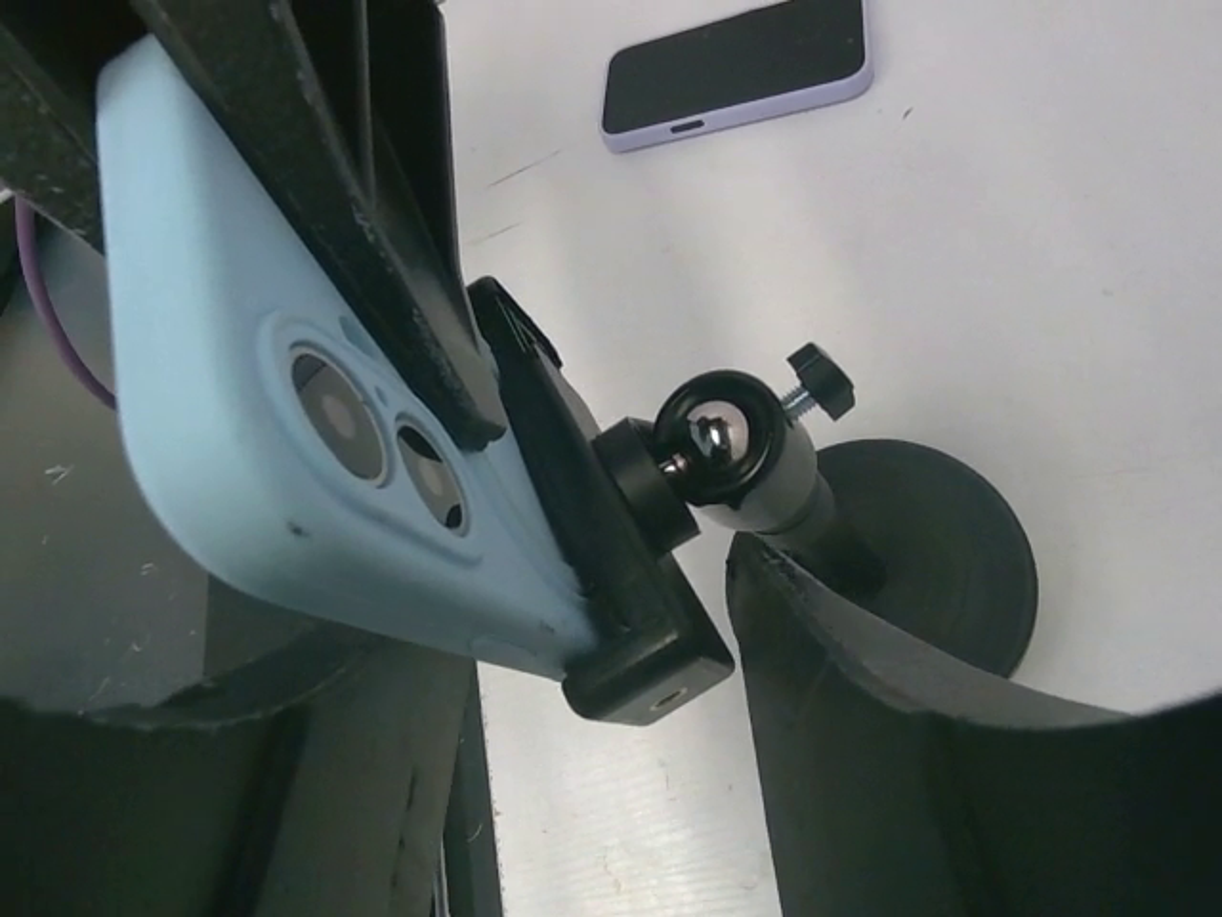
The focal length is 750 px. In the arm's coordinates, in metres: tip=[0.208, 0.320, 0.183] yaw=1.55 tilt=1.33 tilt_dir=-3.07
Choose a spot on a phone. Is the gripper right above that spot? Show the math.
Phone: pixel (795, 56)
Where the gripper would land: (606, 556)
Offset right in the image ≈ 0.045 m
Offset up in the image ≈ 0.315 m
Image right, in the arm's axes = (cos(yaw), sin(yaw)) = (cos(1.55), sin(1.55)) = (0.021, 1.000)
Image up, in the arm's axes = (-sin(yaw), cos(yaw)) = (-1.000, 0.021)
Move = offset right × image right + offset up × image up = 0.045 × (0.021, 1.000) + 0.315 × (-1.000, 0.021) = (-0.314, 0.052) m
Target = tip + move = (0.208, 0.320) + (-0.314, 0.052) = (-0.106, 0.372) m
Distance to move = √((-0.314)² + 0.052²) = 0.318 m
Lined up (within 0.02 m)? 0.318 ≥ 0.02, so no
